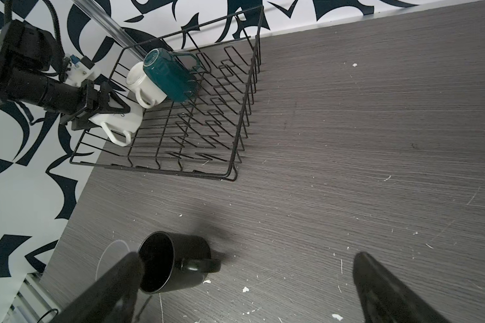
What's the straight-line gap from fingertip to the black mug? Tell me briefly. 28 cm.
